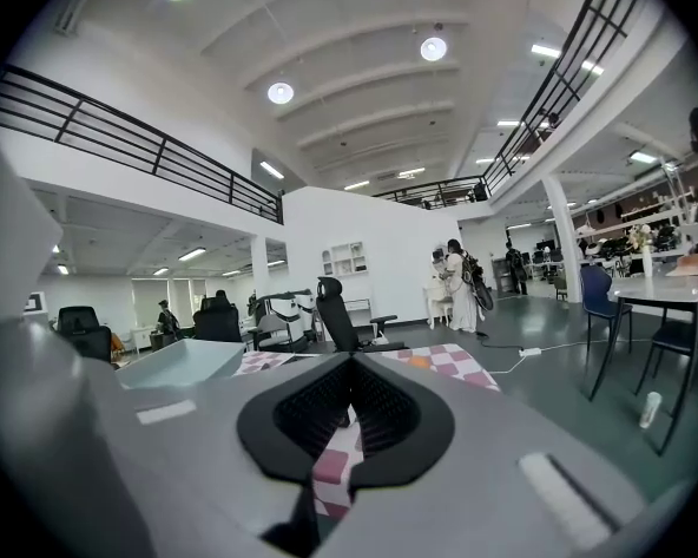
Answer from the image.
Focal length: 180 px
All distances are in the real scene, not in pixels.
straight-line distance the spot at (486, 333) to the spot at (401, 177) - 26.9 feet
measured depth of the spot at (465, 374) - 1.5 feet
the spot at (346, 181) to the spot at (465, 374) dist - 31.4 feet
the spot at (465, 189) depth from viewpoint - 15.9 feet
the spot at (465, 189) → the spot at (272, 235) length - 19.9 feet
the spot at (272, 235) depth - 13.6 feet
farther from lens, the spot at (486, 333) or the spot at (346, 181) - the spot at (346, 181)
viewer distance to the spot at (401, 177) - 26.1 feet
